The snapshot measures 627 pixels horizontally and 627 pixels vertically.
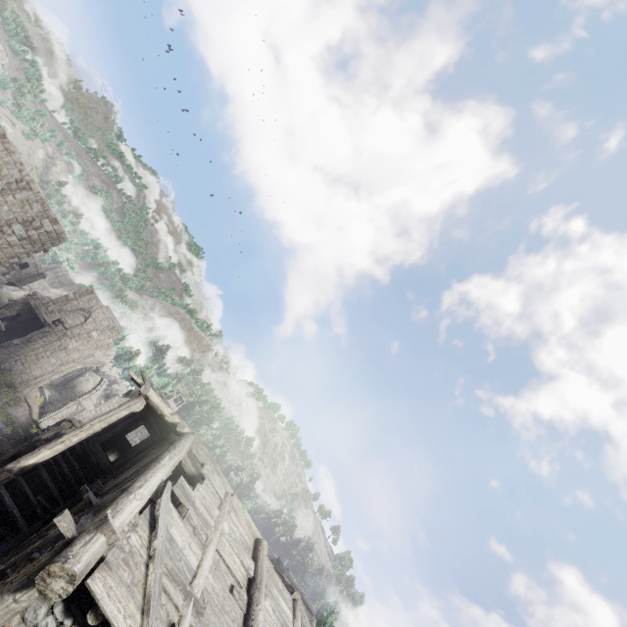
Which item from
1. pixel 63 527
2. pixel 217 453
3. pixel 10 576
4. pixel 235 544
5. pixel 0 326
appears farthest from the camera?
pixel 217 453

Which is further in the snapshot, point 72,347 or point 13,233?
point 72,347

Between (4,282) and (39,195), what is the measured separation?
657 centimetres

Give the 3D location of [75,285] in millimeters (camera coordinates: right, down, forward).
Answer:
(-54231, -6374, 71562)

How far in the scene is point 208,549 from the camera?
8508 mm

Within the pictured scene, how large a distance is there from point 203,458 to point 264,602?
15.4 feet

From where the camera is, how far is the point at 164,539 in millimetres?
7223

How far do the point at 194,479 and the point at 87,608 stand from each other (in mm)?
9821

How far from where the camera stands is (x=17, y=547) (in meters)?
9.46

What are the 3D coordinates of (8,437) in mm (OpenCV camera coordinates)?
(-25218, 10241, 25906)

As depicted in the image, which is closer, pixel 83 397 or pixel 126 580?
pixel 126 580

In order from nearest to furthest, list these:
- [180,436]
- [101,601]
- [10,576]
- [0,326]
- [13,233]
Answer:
[101,601]
[10,576]
[180,436]
[13,233]
[0,326]

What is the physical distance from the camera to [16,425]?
27.9 m

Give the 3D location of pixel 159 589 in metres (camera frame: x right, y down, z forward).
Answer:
(-3.12, 5.58, 6.35)

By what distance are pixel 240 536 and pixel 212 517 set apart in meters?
1.67

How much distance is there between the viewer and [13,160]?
1652 cm

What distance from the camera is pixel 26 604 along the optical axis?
5137mm

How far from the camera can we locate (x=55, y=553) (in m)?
5.52

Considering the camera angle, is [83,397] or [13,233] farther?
[83,397]

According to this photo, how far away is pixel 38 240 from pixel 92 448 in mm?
11702

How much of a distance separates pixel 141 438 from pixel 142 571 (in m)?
35.5

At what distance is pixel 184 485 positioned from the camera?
9.37 meters

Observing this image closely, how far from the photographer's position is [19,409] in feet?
98.1
